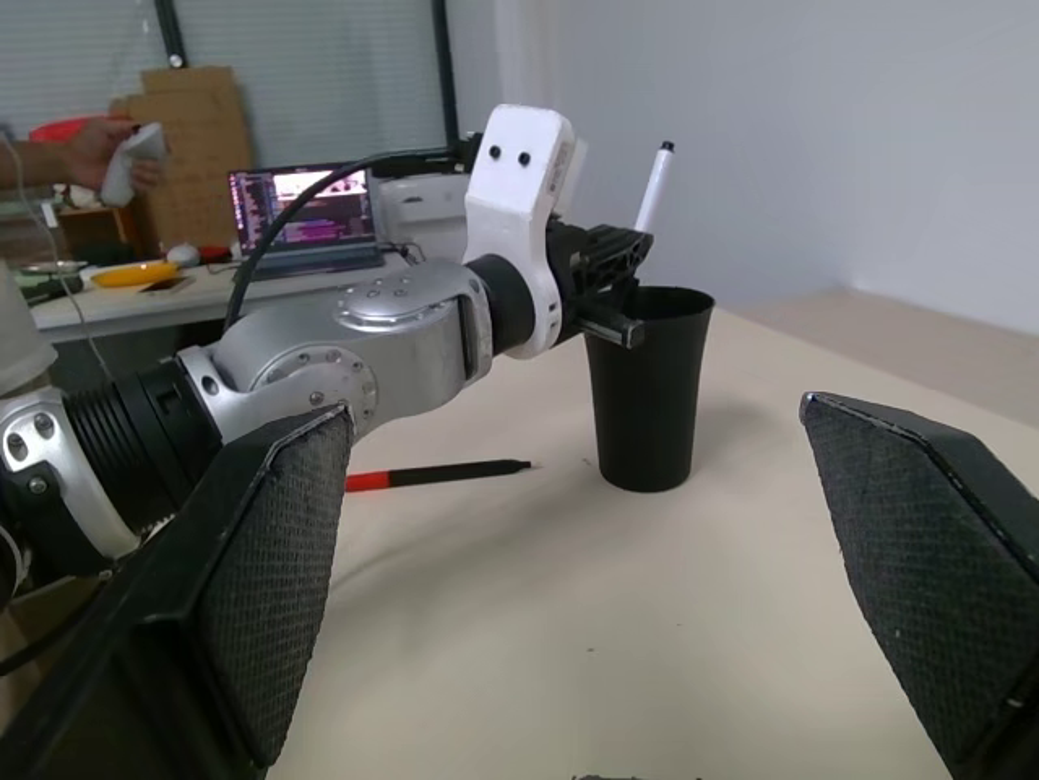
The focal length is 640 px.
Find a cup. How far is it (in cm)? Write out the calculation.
Position in the image: (643, 385)
Edges: (592, 380), (696, 395)
Span in the image = sqrt((696 - 592)^2 + (395 - 380)^2) = 105 px
Actual span ≈ 6.4 cm
Depth = focal length * actual span / span in the image = 640 * 6.4 / 105 = 39.0 cm
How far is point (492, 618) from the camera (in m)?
0.313
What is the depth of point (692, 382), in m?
0.381
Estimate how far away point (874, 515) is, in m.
0.082
